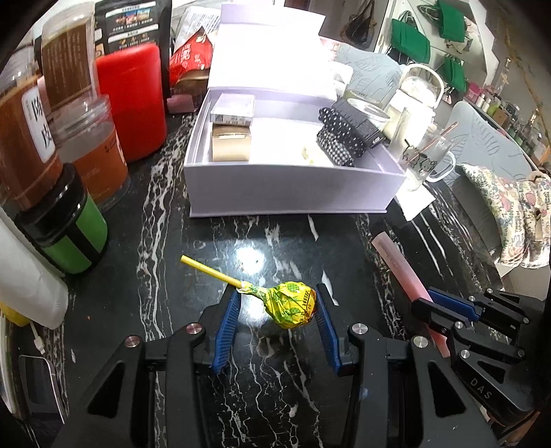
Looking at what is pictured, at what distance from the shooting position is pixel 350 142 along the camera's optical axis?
25.6 cm

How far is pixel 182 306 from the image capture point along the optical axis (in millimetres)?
139

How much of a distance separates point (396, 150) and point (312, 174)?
16.6 cm

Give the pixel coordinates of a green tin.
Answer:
[72,238]

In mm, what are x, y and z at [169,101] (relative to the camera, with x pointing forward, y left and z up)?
(302, 190, 225)

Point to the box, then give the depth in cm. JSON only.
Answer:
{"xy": [293, 186], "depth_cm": 18.3}

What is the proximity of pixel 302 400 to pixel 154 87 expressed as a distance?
344mm

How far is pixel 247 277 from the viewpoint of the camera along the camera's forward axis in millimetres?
162

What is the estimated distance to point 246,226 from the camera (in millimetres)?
193

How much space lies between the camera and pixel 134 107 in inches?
7.02

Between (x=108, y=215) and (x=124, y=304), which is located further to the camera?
(x=108, y=215)

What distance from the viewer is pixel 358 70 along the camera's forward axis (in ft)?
2.035

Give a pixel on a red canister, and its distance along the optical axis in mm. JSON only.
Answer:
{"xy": [134, 99], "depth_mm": 172}

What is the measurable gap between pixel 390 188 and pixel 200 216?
0.646ft

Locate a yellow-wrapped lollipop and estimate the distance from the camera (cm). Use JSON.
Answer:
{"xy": [293, 305], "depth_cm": 9.9}

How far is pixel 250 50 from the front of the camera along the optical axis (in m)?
0.293

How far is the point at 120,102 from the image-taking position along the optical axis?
0.524ft

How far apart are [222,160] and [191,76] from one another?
209 millimetres

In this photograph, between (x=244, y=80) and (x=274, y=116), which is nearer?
(x=244, y=80)

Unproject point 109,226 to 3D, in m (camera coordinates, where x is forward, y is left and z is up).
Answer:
(0.167, 0.168, 0.000)

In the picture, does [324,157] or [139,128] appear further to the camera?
[324,157]
